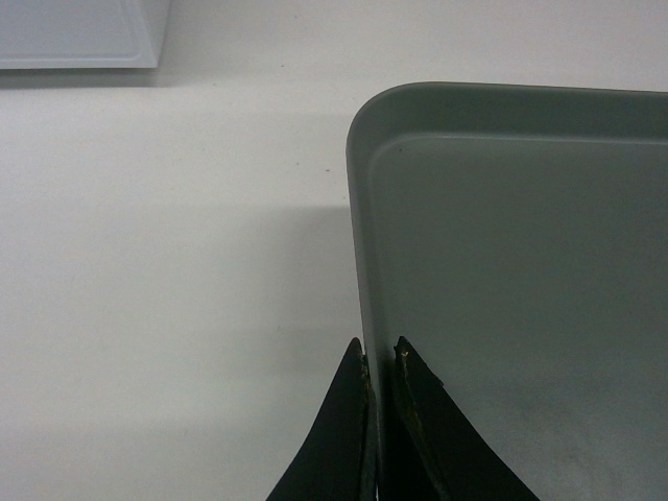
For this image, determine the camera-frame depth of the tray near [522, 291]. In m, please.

0.117 m from the camera.

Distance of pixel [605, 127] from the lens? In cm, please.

16.0 cm.

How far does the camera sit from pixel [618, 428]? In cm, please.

Its depth is about 10.2 cm.

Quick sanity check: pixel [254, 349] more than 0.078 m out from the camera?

yep

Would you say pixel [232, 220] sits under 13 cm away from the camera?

nope

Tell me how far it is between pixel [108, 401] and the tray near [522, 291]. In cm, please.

About 15.4 cm, straight-line.

